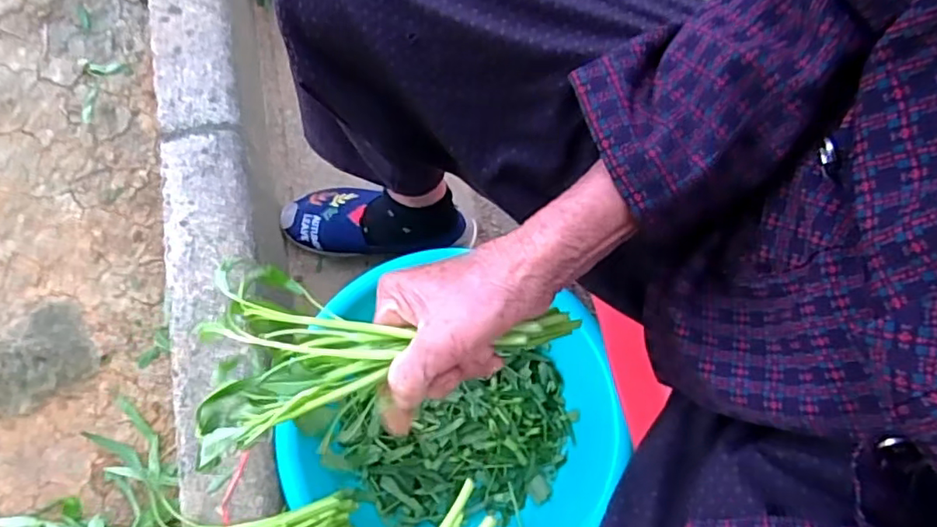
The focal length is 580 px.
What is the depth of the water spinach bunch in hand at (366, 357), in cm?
33.1
